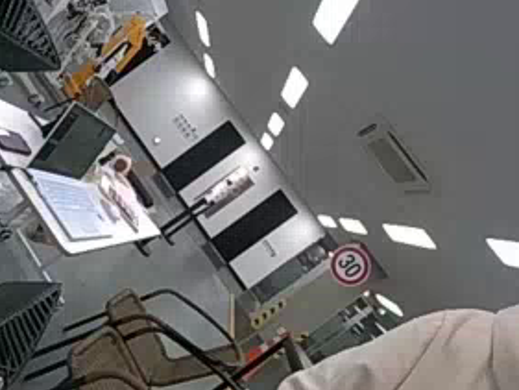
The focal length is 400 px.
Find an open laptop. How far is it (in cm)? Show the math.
Location: (74, 139)
Opposite edges: (69, 233), (71, 106)
Size in the image = √((71 − 69)² + (233 − 106)²) = 127 px
True size ≈ 35.8 cm
Depth = focal length × true size ÷ size in the image = 400 × 35.8 ÷ 127 = 112.8 cm
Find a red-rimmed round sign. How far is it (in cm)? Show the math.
Location: (350, 265)
Opposite edges: (331, 264), (372, 264)
Size in the image = 372 − 331 = 41 px
True size ≈ 46.7 cm
Depth = focal length × true size ÷ size in the image = 400 × 46.7 ÷ 41 = 455.6 cm
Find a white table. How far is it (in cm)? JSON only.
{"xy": [115, 239], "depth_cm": 141.9}
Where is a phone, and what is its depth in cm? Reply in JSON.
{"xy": [10, 139], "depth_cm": 114.5}
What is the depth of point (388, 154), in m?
4.003
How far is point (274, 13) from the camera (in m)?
4.310
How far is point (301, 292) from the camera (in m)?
7.700
